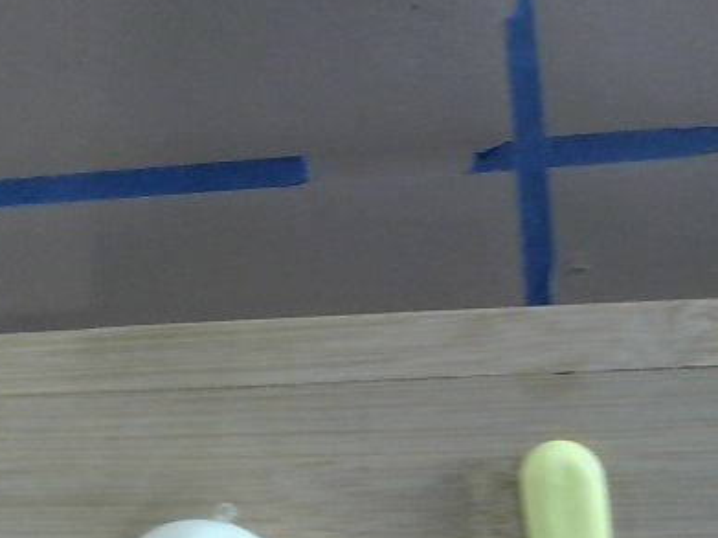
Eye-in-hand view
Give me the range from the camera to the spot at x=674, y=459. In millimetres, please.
That's 237 mm.
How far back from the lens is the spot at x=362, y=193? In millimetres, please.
About 274 mm from the camera.
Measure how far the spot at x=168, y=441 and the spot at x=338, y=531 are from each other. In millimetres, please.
It's about 58 mm.
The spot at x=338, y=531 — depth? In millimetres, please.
I'd estimate 250 mm.
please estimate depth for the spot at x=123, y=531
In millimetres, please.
Around 261 mm.
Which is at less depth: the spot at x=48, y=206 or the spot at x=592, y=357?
The spot at x=592, y=357 is closer to the camera.
